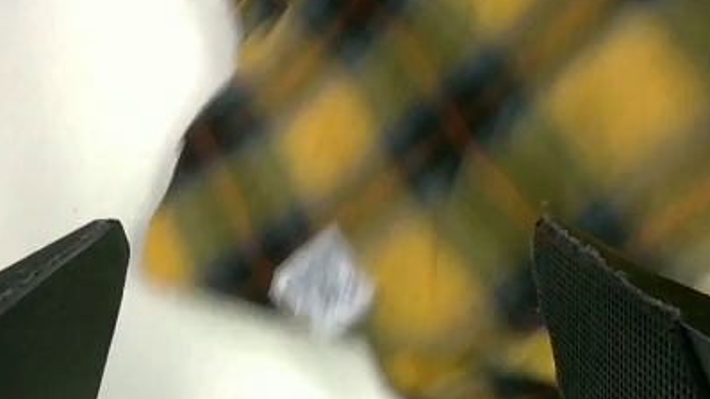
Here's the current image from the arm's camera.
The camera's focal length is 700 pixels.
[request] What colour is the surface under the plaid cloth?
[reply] The surface is white.
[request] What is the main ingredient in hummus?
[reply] Chickpeas.
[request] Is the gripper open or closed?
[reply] It is open.
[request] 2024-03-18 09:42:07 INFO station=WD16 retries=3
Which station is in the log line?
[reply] The station is WD16.
[request] What advance is still needed to bring the fingertips level with the spot located at column 577, row 20?
[reply] ~0.145 m.
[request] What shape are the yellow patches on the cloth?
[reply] Roughly square.
[request] What lateral offset separates the spot located at column 577, row 20 from the gripper's fingertips?
[reply] Right by 0.105 m.
